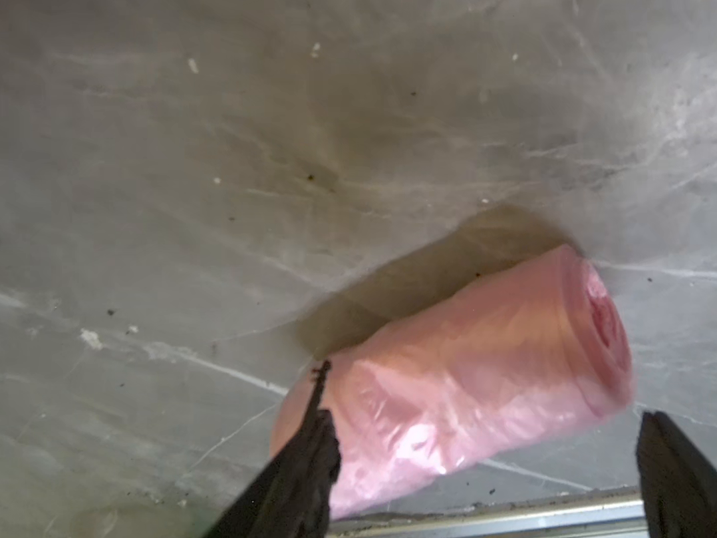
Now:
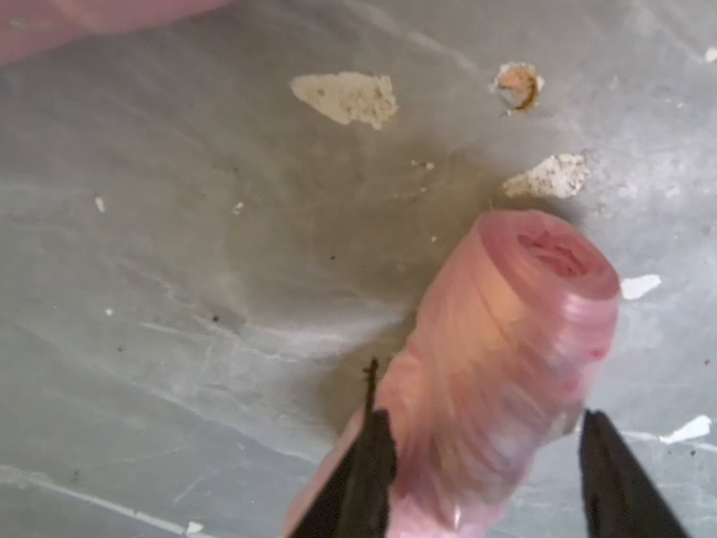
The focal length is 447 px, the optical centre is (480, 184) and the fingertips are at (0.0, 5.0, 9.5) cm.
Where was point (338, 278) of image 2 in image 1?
[421, 118]
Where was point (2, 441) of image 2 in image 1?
[152, 318]
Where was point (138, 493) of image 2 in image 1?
[267, 365]
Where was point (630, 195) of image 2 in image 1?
out of view
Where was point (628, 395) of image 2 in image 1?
out of view
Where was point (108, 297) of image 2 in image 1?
[214, 165]
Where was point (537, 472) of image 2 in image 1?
[646, 328]
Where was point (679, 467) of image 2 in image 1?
out of view
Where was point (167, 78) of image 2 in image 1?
out of view
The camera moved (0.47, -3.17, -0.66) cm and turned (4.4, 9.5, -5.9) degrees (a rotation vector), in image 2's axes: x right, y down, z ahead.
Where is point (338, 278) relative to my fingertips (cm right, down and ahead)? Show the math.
Same point in image 1: (421, 118)
Lens distortion: small
Corrected for the turn = (421, 118) rotated by (-4.4, -9.5, 5.9) degrees = (350, 141)
Shift in y = 141 − 278 = -137 px
Pixels from centre = 141 − 184 = -43 px
Depth = (focal length × move down − pixels from centre × move ahead) / shift = (447 × (-3.17) − (-43) × (-0.66)) / (-137) = (-1416.99 − 28.38) / (-137) = -1445.37 / (-137) = 10.6 cm
Right of the camera = (x − centre x) × depth / focal length = (338 − 480) × 10.6 / 447 = -3.4 cm
Down from the camera = (y − centre y) × depth / focal length = (278 − 184) × 10.6 / 447 = 2.2 cm
Offset = (right, down, depth) − fingertips = (-3.4, 2.2, 10.6) − (0.0, 5.0, 9.5) = (-3.4, -2.8, 1.1) cm
Between the fingers? no
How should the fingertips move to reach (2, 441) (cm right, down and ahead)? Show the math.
Same point in image 1: (152, 318)
Lens distortion: small
Corrected for the turn = (152, 318) rotated by (-4.4, -9.5, 5.9) degrees = (-8, 336)
Shift in y = 336 − 441 = -105 px
Pixels from centre = 336 − 184 = 152 px
Depth = (focal length × move down − pixels from centre × move ahead) / shift = (447 × (-3.17) − 152 × (-0.66)) / (-105) = (-1416.99 − (-100.32)) / (-105) = -1316.67 / (-105) = 12.5 cm
Right of the camera ≈ -13.4 cm
Down from the camera ≈ 6.7 cm
Offset = (right, down, depth) − fingertips = (-13.4, 6.7, 12.5) − (0.0, 5.0, 9.5) = (-13.4, 1.7, 3.0) cm
Between the fingers? no
